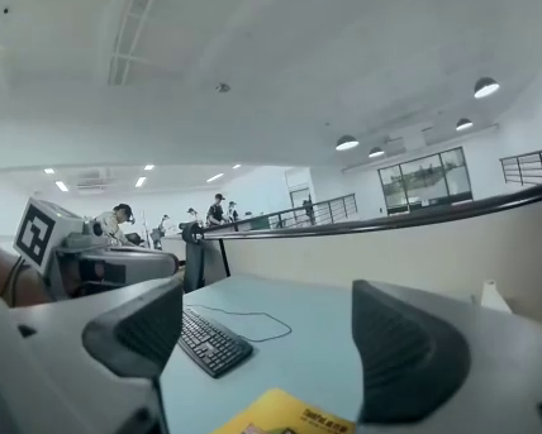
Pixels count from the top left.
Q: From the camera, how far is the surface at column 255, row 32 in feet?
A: Approximately 6.2 ft
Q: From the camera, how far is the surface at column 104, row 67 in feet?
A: Approximately 5.0 ft
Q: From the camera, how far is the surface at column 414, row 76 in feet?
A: Approximately 9.7 ft
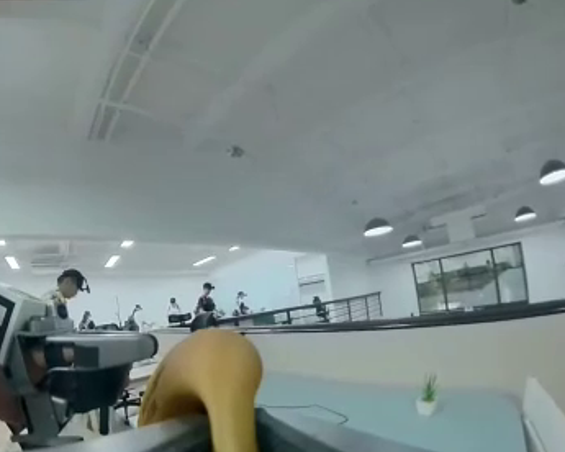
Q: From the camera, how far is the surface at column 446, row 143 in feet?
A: Approximately 13.4 ft
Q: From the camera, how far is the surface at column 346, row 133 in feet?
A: Approximately 12.3 ft
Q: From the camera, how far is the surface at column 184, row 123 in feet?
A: Approximately 9.8 ft
